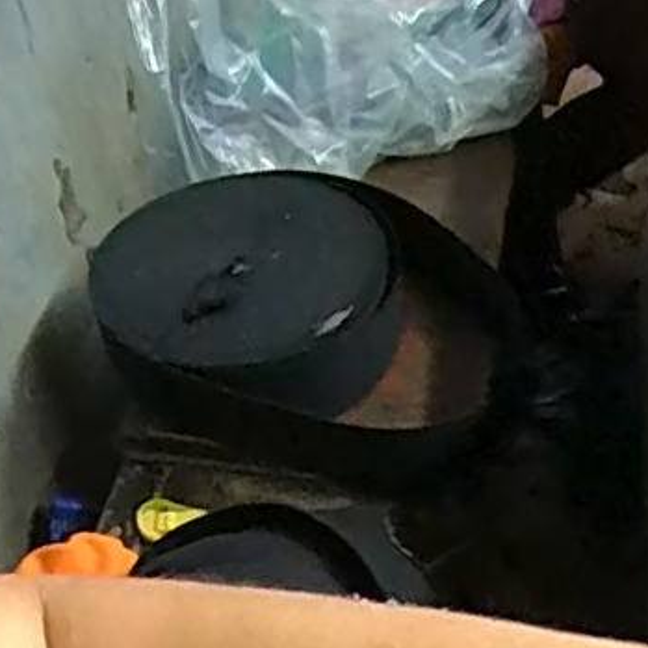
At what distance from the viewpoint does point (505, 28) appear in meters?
0.93

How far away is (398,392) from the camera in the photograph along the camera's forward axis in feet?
2.45

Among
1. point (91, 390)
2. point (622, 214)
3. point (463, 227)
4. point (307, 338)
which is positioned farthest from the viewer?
point (622, 214)

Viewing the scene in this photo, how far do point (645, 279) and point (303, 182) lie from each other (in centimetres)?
72.7

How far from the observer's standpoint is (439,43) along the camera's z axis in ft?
3.11

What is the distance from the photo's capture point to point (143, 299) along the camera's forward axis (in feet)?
2.52

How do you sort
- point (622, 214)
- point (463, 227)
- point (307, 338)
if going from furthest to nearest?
point (622, 214), point (463, 227), point (307, 338)

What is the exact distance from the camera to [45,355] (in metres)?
0.79

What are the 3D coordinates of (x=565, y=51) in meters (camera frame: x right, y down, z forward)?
(0.238, -0.268, 1.042)

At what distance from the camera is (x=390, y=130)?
904mm

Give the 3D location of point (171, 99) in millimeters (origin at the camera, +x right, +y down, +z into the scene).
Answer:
(-118, -174, 833)

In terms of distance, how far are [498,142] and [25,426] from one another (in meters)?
0.46

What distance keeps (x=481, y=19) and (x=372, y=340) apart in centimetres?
36.2

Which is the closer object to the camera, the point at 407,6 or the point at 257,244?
the point at 257,244

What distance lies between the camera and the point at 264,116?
0.91 metres

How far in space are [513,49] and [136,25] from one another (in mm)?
329

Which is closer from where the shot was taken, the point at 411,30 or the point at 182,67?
the point at 182,67

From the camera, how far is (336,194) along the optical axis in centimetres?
81.9

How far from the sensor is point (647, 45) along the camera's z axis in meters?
1.20

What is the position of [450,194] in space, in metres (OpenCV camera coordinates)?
(0.112, -0.115, 0.934)

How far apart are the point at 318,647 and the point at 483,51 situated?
753 mm

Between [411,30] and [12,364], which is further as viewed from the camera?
[411,30]

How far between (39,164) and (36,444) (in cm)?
21.6
